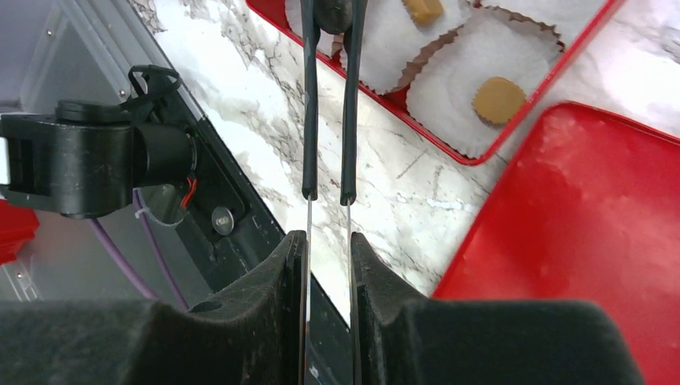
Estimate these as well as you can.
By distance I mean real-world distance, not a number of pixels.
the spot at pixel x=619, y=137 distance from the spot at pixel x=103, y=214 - 361 mm
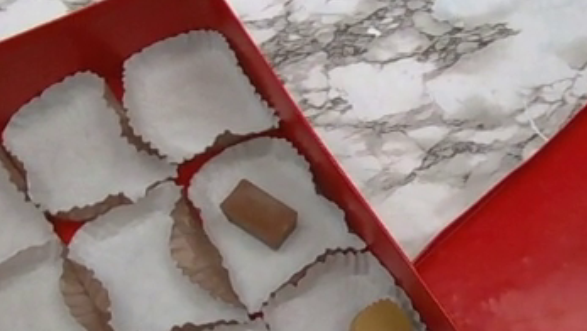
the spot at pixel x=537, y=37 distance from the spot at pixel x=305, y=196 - 192 mm
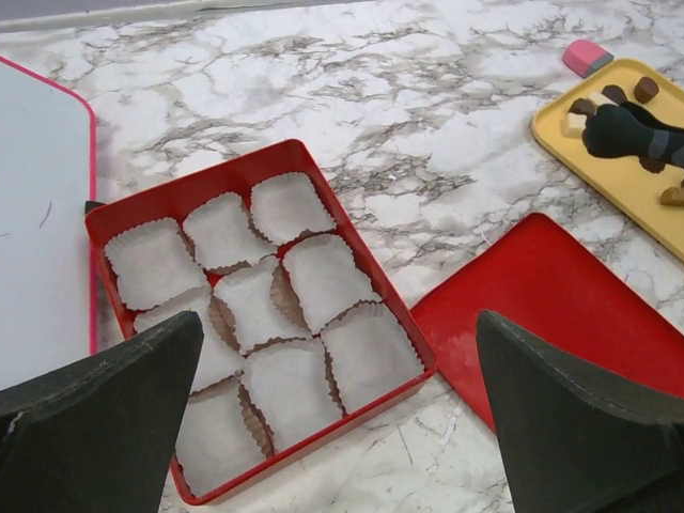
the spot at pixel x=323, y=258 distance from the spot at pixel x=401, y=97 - 249 mm
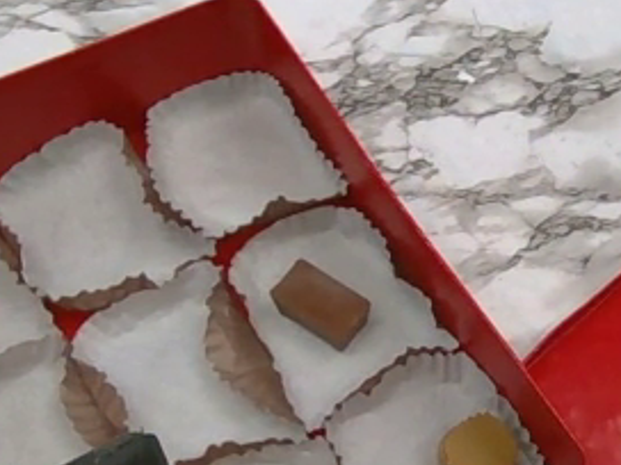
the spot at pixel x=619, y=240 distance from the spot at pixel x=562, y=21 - 131 mm
